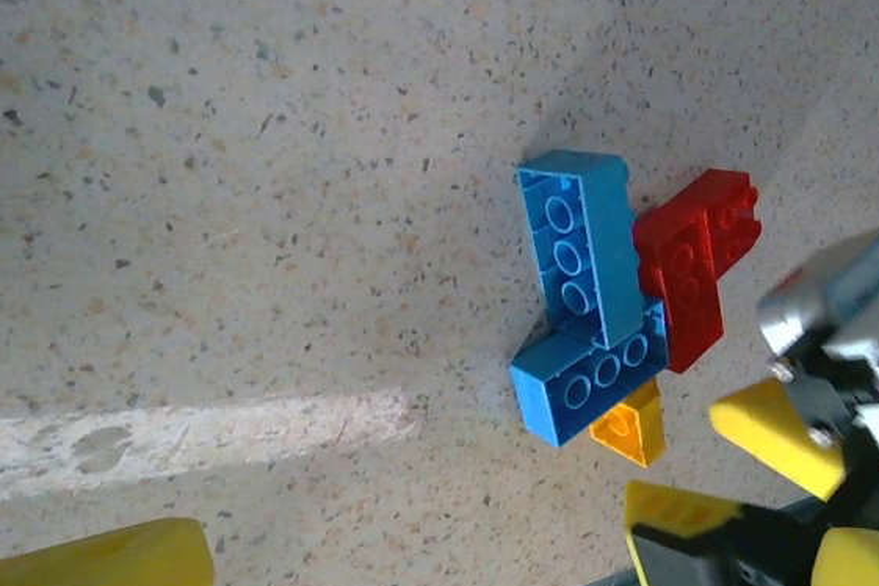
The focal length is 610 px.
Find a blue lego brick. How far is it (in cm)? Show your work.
Pixel: (580, 212)
Edges: (570, 152), (594, 343)
Size in the image = √((594 − 570)² + (343 − 152)²) = 193 px
Physical size ≈ 6.6 cm
Distance from the camera = focal length × physical size / size in the image = 610 × 6.6 / 193 = 20.9 cm
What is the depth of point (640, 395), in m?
0.243
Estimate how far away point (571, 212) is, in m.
0.198
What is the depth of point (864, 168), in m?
0.360
